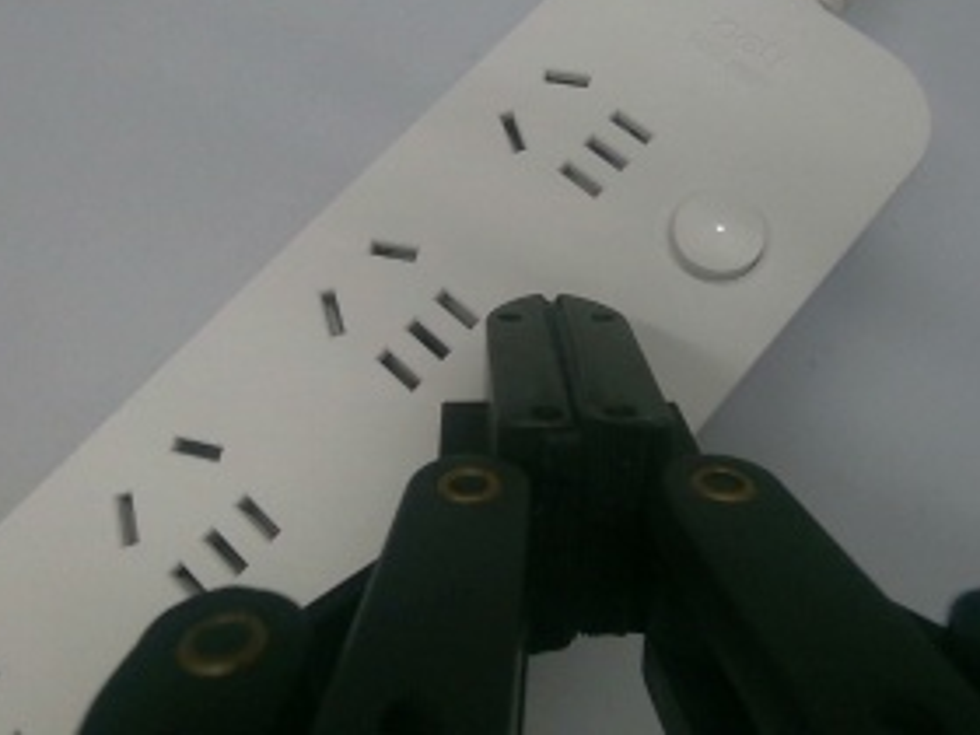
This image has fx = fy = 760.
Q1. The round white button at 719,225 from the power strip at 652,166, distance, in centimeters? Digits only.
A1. 1.4

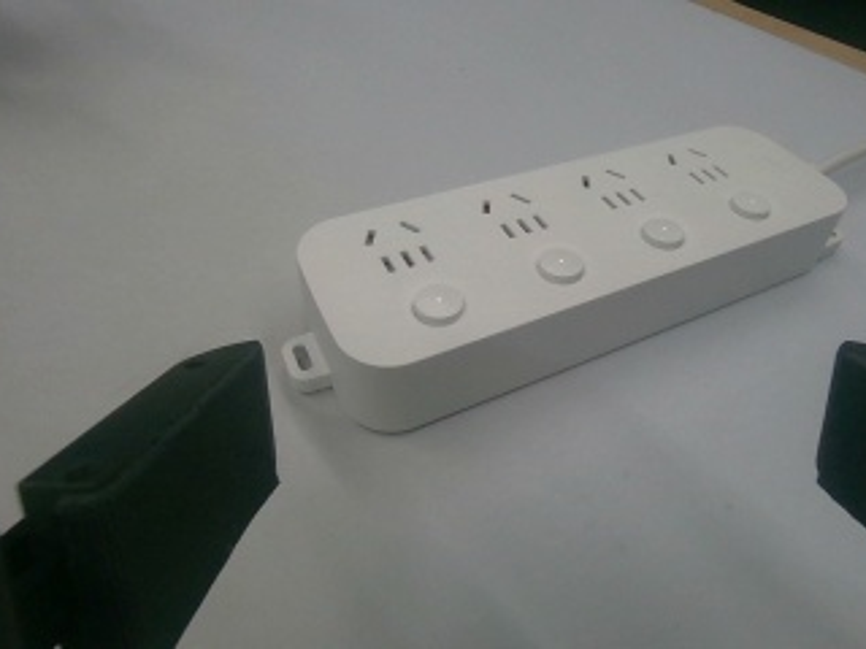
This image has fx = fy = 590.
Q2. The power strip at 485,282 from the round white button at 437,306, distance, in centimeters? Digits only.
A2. 1.9

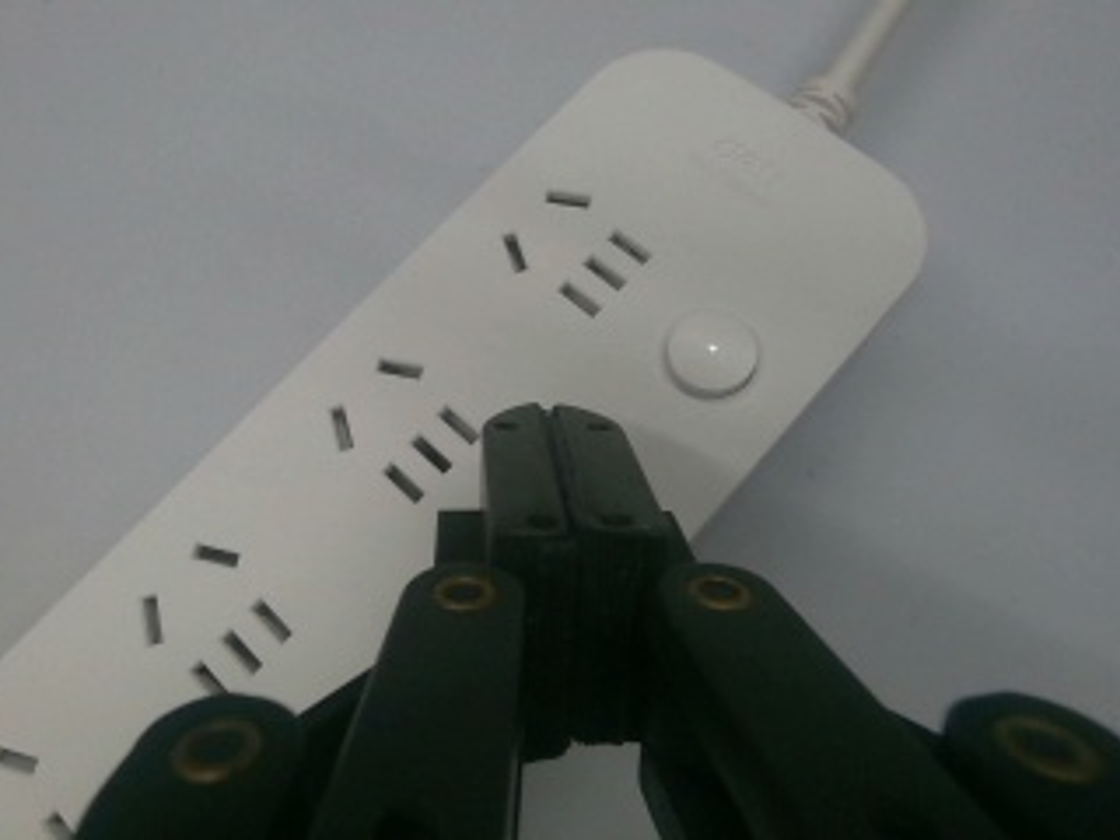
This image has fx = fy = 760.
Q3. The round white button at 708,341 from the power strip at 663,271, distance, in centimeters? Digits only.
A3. 1.5

